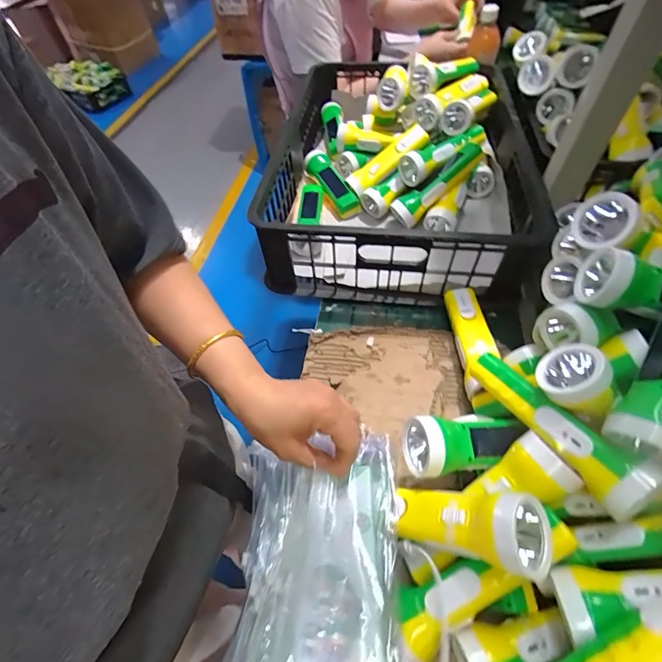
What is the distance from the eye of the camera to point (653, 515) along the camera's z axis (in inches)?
11.15

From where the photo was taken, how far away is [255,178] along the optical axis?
202.6cm

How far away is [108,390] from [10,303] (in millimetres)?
57

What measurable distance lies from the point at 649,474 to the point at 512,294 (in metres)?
0.324

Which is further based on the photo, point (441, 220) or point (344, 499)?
point (441, 220)

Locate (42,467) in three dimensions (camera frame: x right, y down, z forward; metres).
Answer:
(-0.130, 0.062, 0.161)

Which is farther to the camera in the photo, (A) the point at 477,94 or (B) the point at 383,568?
(A) the point at 477,94

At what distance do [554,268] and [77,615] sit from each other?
1.549 feet

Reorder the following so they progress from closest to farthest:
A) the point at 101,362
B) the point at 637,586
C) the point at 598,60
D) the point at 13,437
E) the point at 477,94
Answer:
the point at 13,437 → the point at 101,362 → the point at 637,586 → the point at 598,60 → the point at 477,94

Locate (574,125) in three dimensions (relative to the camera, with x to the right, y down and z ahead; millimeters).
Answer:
(353, -297, 518)

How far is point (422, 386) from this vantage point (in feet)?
1.516

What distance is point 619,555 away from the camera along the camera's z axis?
278 mm

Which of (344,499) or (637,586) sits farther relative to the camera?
(344,499)

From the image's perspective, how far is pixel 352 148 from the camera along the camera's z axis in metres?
0.703

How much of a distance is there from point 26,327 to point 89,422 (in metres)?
0.052

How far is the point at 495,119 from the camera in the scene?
2.122 ft

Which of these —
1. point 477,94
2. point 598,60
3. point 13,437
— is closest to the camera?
point 13,437

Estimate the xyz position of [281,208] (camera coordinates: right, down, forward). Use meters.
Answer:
(-0.085, -0.209, 0.611)

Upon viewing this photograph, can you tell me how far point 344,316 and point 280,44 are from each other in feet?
2.525

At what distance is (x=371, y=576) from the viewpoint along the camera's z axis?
302 millimetres

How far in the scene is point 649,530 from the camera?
0.279m

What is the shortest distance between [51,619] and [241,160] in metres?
2.251

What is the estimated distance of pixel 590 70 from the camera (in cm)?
53.1
